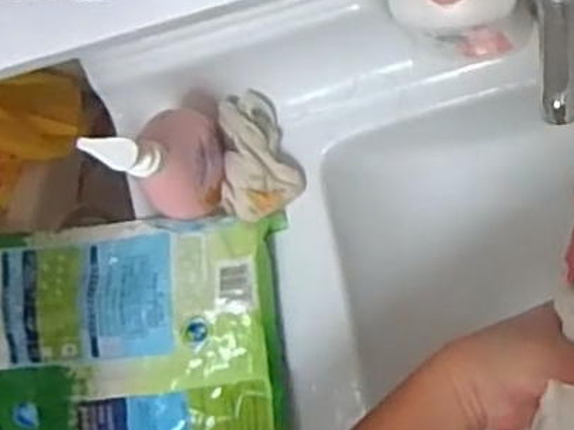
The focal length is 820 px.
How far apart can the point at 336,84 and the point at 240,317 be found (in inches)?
8.47

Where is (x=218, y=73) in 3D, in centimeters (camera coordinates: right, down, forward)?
(-5.7, -12.4, 74.0)

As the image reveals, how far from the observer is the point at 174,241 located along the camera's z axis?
2.391 feet

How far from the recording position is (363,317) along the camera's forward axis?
73.5cm

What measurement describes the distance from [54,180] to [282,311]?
25.2cm

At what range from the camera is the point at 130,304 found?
0.729 meters

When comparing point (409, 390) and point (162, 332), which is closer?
point (409, 390)

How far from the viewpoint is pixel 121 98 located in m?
0.752

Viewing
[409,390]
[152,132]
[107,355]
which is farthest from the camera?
[107,355]

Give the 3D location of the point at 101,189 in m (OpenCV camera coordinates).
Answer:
(-0.180, -0.028, 0.899)

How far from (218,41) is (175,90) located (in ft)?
0.198

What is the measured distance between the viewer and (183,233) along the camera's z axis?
731 millimetres

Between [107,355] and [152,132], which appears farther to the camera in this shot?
[107,355]

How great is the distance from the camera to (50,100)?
2.613 ft

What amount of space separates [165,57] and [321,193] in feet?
0.576

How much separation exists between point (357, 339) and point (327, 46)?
0.257m

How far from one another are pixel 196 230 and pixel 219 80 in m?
0.132

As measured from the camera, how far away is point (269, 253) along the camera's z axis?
74.1cm

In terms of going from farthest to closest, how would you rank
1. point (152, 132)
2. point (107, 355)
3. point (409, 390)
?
point (107, 355), point (152, 132), point (409, 390)

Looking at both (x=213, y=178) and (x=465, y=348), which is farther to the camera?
(x=213, y=178)

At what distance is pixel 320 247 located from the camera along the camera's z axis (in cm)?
74.6

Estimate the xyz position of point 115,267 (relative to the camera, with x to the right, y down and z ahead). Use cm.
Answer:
(-13.6, 4.2, 73.8)

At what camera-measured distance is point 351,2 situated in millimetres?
690
